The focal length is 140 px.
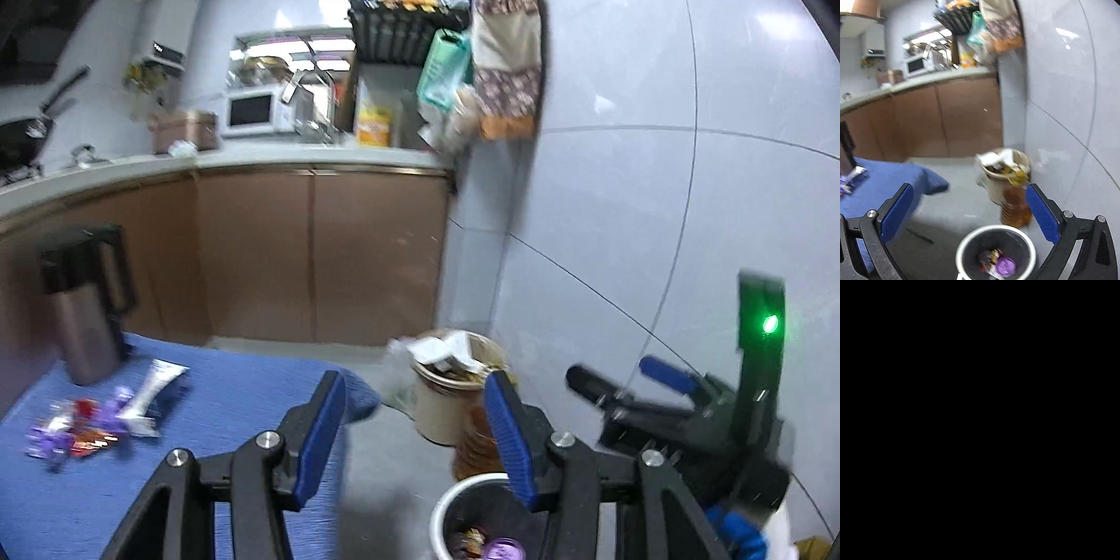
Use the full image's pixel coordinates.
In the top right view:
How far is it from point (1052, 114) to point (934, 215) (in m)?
0.84

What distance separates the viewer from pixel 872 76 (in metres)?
1.18

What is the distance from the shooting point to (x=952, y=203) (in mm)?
838

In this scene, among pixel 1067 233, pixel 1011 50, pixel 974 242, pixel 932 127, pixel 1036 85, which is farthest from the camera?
pixel 932 127

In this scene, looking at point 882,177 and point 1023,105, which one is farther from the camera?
point 1023,105

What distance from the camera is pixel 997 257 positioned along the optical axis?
410 mm

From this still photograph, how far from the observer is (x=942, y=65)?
1286 mm

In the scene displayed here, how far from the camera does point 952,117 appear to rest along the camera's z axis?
102.8cm

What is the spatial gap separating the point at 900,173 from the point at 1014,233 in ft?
1.49

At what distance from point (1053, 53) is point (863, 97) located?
3.553 feet

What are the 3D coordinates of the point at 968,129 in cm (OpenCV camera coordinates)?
(-8.5, -8.2, 106.0)

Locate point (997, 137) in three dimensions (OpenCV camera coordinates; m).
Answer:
(0.140, -0.020, 1.064)

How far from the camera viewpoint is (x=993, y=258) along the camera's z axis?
41.1 cm

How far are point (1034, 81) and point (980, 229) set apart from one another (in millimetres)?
619

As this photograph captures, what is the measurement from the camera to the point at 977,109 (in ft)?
3.23

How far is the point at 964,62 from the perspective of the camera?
4.116 ft

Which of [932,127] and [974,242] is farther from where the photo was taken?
[932,127]

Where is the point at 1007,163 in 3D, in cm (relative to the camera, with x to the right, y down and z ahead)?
(16.3, 13.7, 78.4)

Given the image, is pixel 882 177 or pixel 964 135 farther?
pixel 964 135

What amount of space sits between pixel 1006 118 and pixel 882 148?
3.139 feet

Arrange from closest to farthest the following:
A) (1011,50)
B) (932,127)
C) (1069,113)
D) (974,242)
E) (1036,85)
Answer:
(1069,113) < (974,242) < (1036,85) < (1011,50) < (932,127)

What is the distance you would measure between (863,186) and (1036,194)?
21.17 inches

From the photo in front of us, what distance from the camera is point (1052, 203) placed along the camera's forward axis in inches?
3.03
